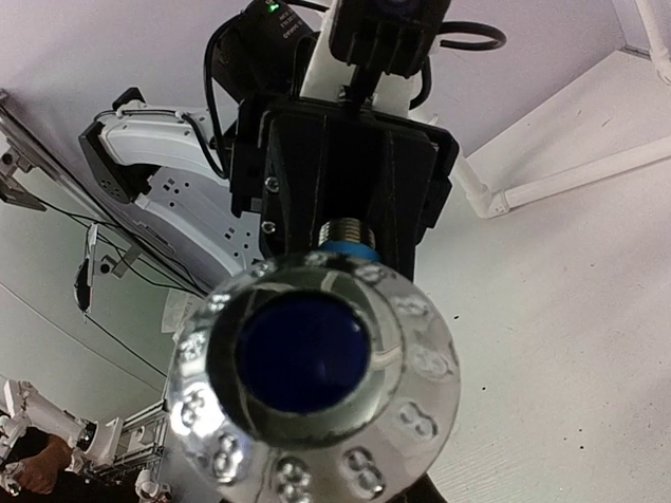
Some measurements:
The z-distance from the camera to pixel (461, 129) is 61 cm.
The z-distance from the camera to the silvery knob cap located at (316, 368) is 7 cm.
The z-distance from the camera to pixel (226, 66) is 21 cm.
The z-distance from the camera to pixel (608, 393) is 25 cm.
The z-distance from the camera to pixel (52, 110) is 51 cm.
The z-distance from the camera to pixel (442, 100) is 58 cm.
